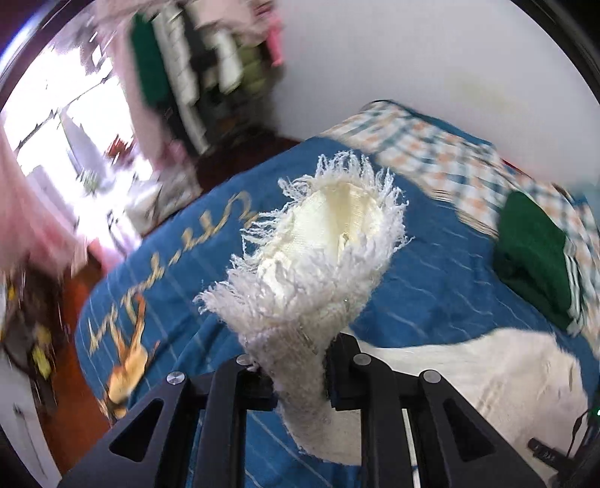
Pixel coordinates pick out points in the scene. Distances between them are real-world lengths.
[request] Determine the distance from pixel [235, 117] to pixel [143, 285]. Answer in a sentence.
[reply] The distance separating pixel [235, 117] and pixel [143, 285] is roughly 167.3 cm.
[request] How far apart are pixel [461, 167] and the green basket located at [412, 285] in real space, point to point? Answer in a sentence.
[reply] I can't find the green basket in this picture.
[request] How much distance separates the camera from pixel [417, 169]? Answer in a sentence.
[reply] Pixel [417, 169] sits 53.2 cm from the camera.
[request] Depth of the checked blanket located at [431, 149] from the viewer? Answer in a sentence.
[reply] Relative to the camera, the checked blanket located at [431, 149] sits at a depth of 59.8 cm.
